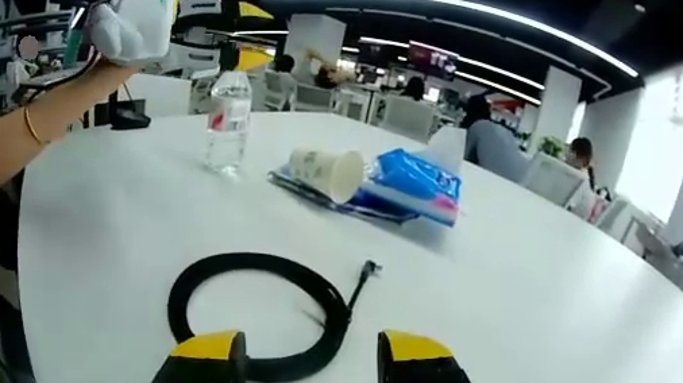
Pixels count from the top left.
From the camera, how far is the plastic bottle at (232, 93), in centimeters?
Approximately 37.4 cm.

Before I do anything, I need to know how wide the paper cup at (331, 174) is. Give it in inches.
Approximately 2.2 in.

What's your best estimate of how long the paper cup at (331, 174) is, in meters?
Approximately 0.098 m.

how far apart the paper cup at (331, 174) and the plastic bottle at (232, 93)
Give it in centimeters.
Approximately 18.2 cm.

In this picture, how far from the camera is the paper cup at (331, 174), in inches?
Approximately 13.9 in.

